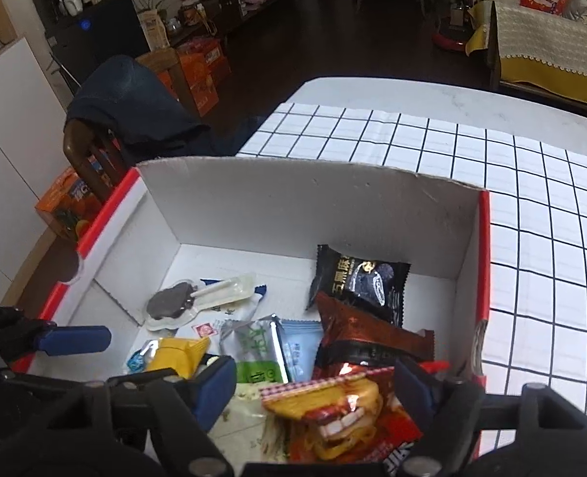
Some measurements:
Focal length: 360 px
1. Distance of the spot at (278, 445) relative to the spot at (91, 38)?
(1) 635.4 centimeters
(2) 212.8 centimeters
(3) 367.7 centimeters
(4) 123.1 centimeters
2
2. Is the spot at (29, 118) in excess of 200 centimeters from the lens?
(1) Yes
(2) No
2
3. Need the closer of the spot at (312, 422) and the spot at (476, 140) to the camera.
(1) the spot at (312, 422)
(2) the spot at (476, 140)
1
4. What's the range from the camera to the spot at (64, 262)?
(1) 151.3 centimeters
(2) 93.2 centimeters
1
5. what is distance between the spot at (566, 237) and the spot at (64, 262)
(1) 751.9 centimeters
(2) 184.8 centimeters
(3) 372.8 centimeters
2
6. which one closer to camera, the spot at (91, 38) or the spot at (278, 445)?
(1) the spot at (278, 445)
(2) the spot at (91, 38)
1
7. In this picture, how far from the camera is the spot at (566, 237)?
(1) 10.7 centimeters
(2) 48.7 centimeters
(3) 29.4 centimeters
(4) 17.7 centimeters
3
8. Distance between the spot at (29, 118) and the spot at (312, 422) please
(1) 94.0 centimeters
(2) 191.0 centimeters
2
